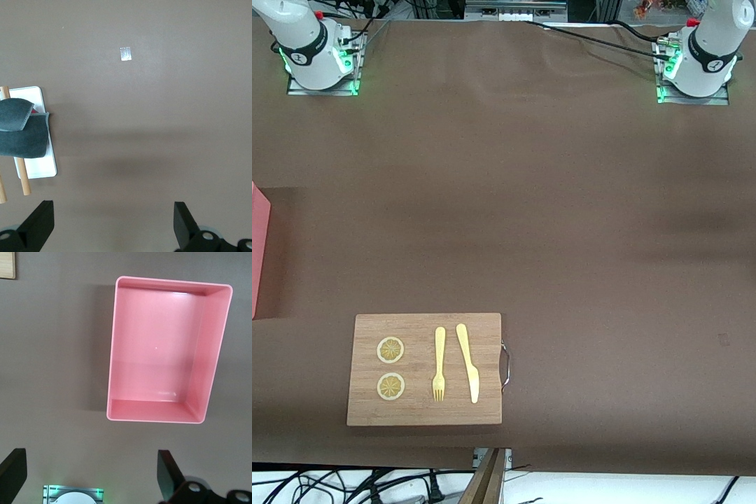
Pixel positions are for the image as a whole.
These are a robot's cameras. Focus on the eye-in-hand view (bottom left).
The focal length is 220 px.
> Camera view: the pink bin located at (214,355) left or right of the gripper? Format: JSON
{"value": "right"}
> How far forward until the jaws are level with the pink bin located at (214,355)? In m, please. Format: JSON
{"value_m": 0.343}
